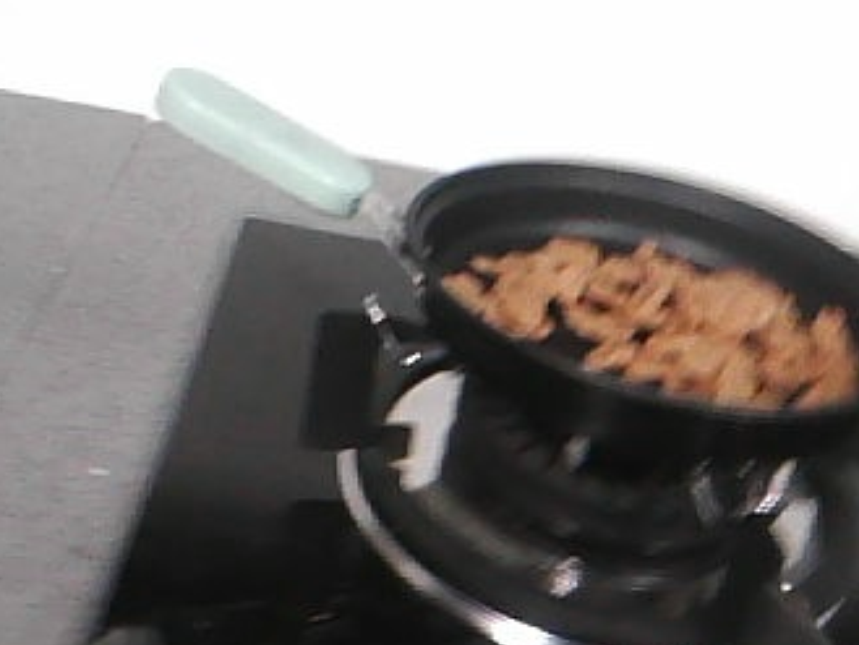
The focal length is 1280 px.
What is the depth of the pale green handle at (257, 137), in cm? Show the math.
True size ≈ 6.3 cm
Edges: (163, 85), (364, 198)
Size in the image = √((364 - 163)² + (198 - 85)²) = 231 px
Depth = focal length · true size / size in the image = 1280 · 6.3 / 231 = 34.9 cm
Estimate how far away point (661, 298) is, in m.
0.419
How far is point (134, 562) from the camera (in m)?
0.370
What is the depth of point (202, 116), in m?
0.357
